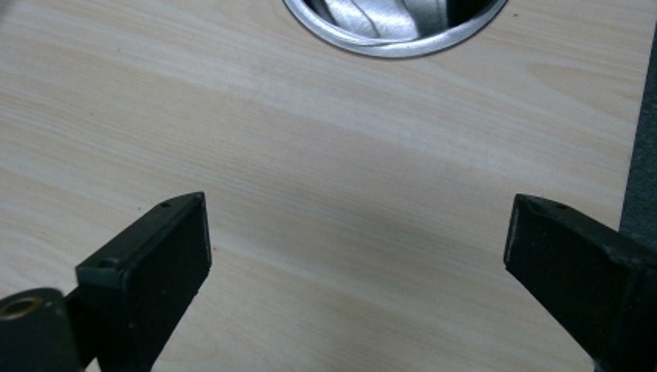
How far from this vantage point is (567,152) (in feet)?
0.575

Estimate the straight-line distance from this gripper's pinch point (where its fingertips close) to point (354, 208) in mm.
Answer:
63

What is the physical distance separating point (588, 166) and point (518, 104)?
0.047m

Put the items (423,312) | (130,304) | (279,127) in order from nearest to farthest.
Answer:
(130,304), (423,312), (279,127)

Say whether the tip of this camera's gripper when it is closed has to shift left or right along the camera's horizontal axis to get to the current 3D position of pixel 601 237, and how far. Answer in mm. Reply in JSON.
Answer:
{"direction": "right", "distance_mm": 48}

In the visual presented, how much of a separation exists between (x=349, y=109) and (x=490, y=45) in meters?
0.089

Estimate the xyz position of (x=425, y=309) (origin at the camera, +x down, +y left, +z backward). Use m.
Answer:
(0.060, -0.048, -0.164)

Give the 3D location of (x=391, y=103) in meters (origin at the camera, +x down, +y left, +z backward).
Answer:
(-0.046, -0.036, -0.186)

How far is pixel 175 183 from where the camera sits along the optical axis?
0.184m

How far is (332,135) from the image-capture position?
18.4 cm

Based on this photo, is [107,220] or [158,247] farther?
[107,220]

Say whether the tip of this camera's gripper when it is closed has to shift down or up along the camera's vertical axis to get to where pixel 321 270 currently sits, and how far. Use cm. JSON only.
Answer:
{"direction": "down", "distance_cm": 3.4}

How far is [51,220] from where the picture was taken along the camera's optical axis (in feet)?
0.604

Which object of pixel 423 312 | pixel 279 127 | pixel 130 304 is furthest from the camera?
pixel 279 127

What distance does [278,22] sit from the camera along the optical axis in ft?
0.656

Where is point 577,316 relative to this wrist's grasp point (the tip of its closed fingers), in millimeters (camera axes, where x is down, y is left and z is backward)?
(20, -45, 40)

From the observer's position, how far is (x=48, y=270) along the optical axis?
0.587ft

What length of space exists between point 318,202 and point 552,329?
12.8 centimetres

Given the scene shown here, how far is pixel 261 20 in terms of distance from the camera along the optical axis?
201 mm

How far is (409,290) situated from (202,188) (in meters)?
0.121

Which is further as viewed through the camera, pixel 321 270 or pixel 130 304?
pixel 321 270

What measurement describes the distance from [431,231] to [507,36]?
12.2 centimetres

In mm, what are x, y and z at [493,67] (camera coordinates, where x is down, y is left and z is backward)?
(-67, -93, -187)

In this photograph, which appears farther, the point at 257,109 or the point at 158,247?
the point at 257,109

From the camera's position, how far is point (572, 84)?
0.600 ft

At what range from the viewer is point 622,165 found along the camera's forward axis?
0.565 feet

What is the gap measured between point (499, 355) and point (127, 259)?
165 mm
